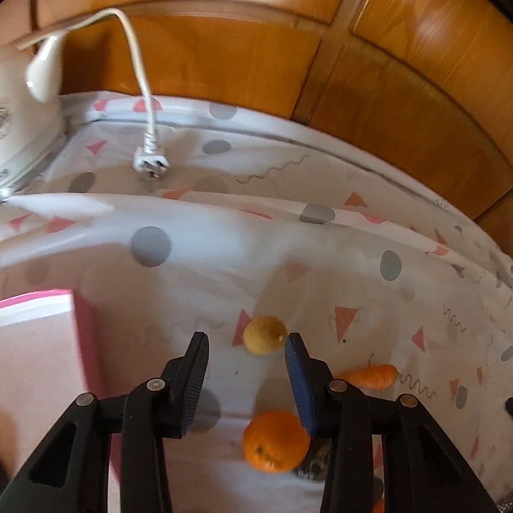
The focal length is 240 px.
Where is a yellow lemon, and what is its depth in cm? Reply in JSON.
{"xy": [264, 336], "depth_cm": 14.6}
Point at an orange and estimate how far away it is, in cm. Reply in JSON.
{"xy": [275, 441], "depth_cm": 10.9}
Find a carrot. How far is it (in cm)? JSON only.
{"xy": [368, 377], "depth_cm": 16.0}
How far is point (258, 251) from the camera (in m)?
0.185
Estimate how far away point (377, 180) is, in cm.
24.6
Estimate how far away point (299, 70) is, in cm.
18.6
